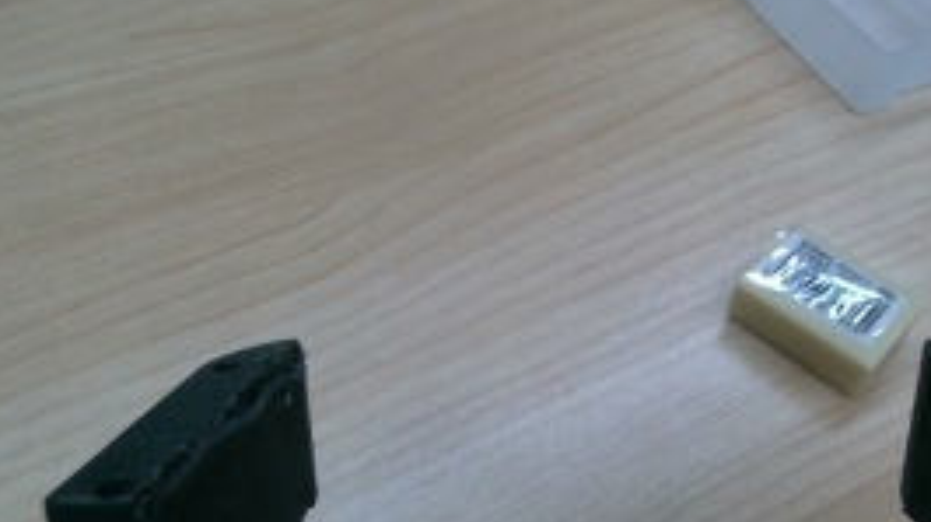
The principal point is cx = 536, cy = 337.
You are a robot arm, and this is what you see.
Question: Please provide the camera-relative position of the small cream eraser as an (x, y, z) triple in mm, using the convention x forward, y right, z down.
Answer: (155, 56, -8)

